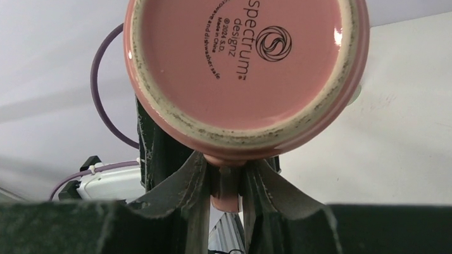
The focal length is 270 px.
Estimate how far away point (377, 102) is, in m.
0.598
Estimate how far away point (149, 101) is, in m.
0.095
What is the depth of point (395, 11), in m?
0.694
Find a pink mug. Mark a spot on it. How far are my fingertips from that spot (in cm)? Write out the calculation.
Where the fingertips would meet: pixel (227, 151), depth ≈ 14.9 cm
Pink mug: pixel (247, 33), depth ≈ 9.2 cm
Forward = object depth - fingertip depth = 9.2 - 14.9 = -5.7 cm
Right of the fingertips ≈ 0.7 cm
Down from the fingertips ≈ -4.6 cm
Straight-line distance = sqrt(forward^2 + right^2 + down^2) = sqrt((-5.7)^2 + 0.7^2 + (-4.6)^2) = 7.4 cm
